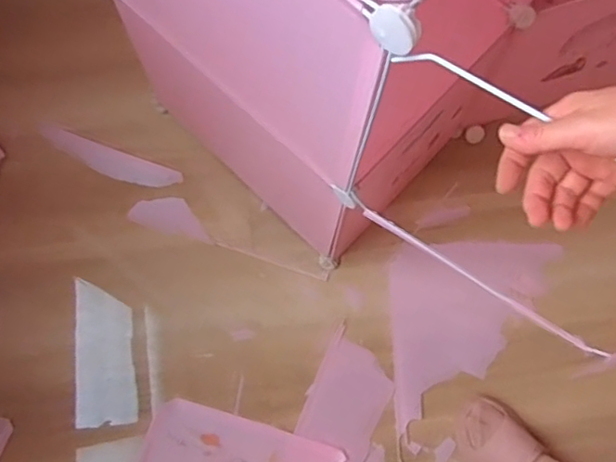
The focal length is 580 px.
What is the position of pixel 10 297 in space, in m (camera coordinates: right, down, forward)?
(-0.559, 0.125, 1.077)

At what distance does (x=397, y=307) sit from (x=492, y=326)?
0.578ft

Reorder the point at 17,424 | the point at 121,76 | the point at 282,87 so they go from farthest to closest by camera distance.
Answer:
the point at 121,76
the point at 17,424
the point at 282,87

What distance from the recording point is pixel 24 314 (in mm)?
1074

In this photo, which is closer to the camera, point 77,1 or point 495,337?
point 495,337

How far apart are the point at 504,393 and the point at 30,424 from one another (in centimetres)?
84.1

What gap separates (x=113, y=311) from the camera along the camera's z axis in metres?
1.088

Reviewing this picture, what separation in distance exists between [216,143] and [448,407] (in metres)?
0.654

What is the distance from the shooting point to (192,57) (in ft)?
2.540

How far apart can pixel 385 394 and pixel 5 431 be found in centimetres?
67.2

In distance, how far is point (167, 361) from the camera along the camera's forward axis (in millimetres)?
1041

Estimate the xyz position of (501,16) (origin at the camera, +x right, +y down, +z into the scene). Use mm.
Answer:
(274, -304, 833)

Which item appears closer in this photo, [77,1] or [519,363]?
[519,363]

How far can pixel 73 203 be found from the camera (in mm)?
1128

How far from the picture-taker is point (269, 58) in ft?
2.278

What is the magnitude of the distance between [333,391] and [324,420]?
0.173 ft

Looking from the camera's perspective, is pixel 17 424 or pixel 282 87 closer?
pixel 282 87

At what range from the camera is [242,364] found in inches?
40.99

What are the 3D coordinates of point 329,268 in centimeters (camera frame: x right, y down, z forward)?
(4.0, 7.0, 108.7)

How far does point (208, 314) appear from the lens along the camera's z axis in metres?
1.070

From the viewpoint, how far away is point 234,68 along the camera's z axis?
28.44 inches

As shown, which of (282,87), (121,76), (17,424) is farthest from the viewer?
(121,76)

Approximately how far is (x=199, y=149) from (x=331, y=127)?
1.719 ft
